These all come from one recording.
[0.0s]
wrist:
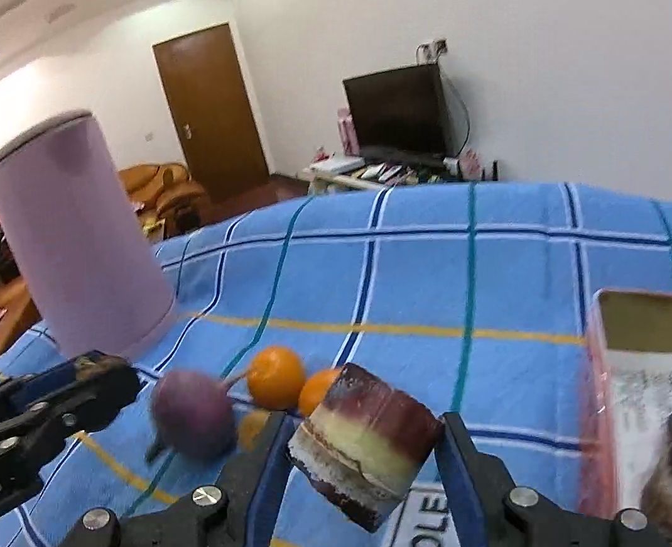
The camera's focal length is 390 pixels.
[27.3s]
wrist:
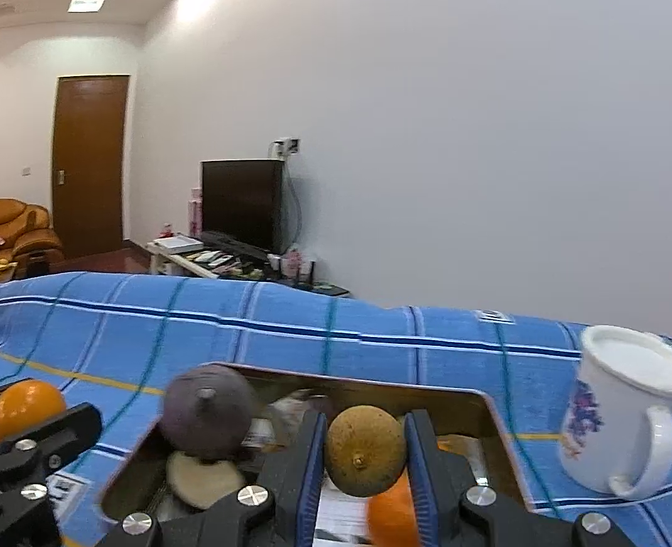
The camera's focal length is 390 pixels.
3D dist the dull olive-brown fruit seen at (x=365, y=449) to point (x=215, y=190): 87.8 inches
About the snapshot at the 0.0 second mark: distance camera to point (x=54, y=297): 10.9 inches
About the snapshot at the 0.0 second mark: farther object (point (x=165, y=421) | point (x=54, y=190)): point (x=54, y=190)
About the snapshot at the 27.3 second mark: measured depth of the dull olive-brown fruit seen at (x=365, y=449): 3.9 inches
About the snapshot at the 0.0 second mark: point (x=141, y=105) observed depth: 143.0 inches
